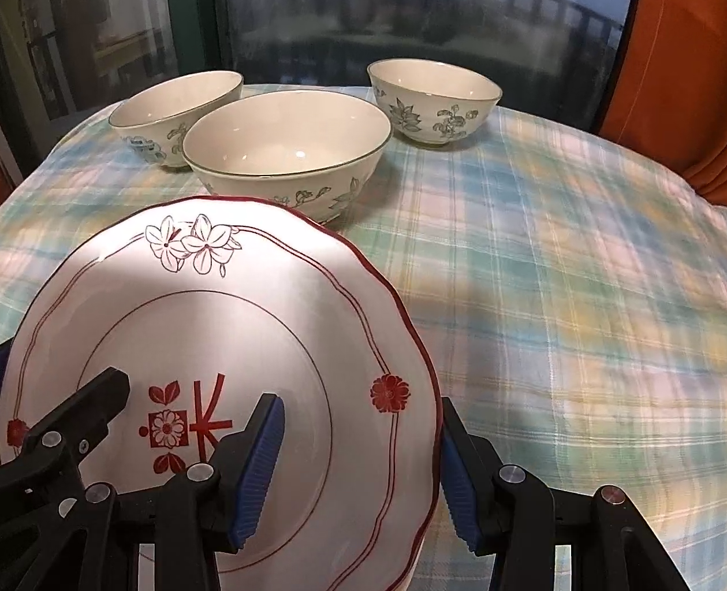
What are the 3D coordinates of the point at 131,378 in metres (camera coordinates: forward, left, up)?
(0.121, 0.095, -0.033)

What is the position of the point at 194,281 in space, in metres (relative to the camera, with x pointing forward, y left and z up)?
(0.134, 0.068, 0.006)

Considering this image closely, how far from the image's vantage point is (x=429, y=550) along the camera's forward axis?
12.1 cm

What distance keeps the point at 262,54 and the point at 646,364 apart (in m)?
0.721

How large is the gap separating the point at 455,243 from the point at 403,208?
0.156 ft

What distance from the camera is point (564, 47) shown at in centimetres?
42.7

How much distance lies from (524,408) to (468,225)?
0.453 ft

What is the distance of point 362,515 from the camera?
3.65 inches

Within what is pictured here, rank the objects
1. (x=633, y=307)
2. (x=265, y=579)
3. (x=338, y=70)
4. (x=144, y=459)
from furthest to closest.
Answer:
(x=338, y=70)
(x=633, y=307)
(x=144, y=459)
(x=265, y=579)

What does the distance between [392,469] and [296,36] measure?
0.674 meters

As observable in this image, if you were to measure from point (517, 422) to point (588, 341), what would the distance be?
0.081 metres

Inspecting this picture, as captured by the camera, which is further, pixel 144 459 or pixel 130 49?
pixel 130 49

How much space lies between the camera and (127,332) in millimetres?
126

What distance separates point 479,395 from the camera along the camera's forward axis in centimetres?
16.9

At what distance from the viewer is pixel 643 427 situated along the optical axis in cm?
15.6

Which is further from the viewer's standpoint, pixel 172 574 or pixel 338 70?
pixel 338 70

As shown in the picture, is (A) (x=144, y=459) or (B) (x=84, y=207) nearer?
(A) (x=144, y=459)

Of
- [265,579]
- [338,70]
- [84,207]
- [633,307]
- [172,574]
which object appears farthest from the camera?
[338,70]

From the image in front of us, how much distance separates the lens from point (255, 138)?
229 mm

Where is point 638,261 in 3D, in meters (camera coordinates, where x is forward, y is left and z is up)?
(0.248, -0.246, 0.034)

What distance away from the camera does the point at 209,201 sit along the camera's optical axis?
129mm

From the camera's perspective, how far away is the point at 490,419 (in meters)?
0.161

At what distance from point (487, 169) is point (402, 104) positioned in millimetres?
100
